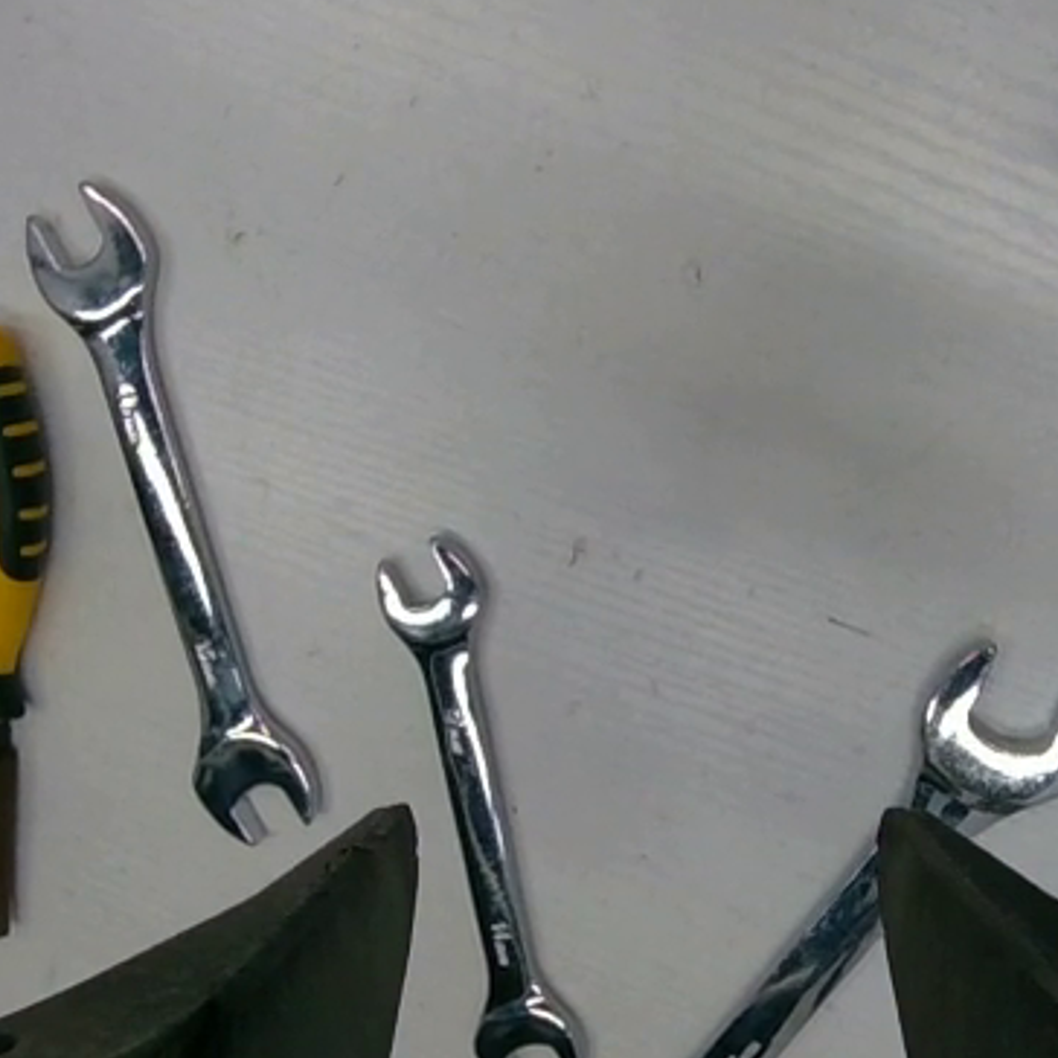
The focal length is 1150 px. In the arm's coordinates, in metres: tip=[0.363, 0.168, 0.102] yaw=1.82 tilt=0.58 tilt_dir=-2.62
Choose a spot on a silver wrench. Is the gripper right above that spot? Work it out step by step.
Silver wrench: pixel (103, 295)
Spot straight below the gripper: (731, 620)
Gap right in the image: about -0.143 m
Gap up in the image: about 0.072 m
Image right, in the arm's axes = (cos(yaw), sin(yaw)) = (cos(1.82), sin(1.82)) = (-0.247, 0.969)
Image up, in the arm's axes = (-sin(yaw), cos(yaw)) = (-0.969, -0.247)
Move = gap right * image right + gap up * image up = -0.143 * (-0.247, 0.969) + 0.072 * (-0.969, -0.247) = (-0.034, -0.156) m
New position = tip + move = (0.363, 0.168) + (-0.034, -0.156) = (0.329, 0.012) m
Distance to move = sqrt((-0.034)^2 + (-0.156)^2) = 0.160 m
Lined up (within 0.02 m)? 0.160 >= 0.02, so no
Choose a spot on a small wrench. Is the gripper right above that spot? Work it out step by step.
Small wrench: pixel (521, 1015)
Spot straight below the gripper: (731, 620)
Gap right in the image: about -0.053 m
Gap up in the image: about -0.108 m
Image right, in the arm's axes = (cos(yaw), sin(yaw)) = (cos(1.82), sin(1.82)) = (-0.247, 0.969)
Image up, in the arm's axes = (-sin(yaw), cos(yaw)) = (-0.969, -0.247)
Move = gap right * image right + gap up * image up = -0.053 * (-0.247, 0.969) + (-0.108) * (-0.969, -0.247) = (0.118, -0.025) m
New position = tip + move = (0.363, 0.168) + (0.118, -0.025) = (0.481, 0.143) m
Distance to move = sqrt(0.118^2 + (-0.025)^2) = 0.121 m
Lined up (within 0.02 m)? 0.121 >= 0.02, so no
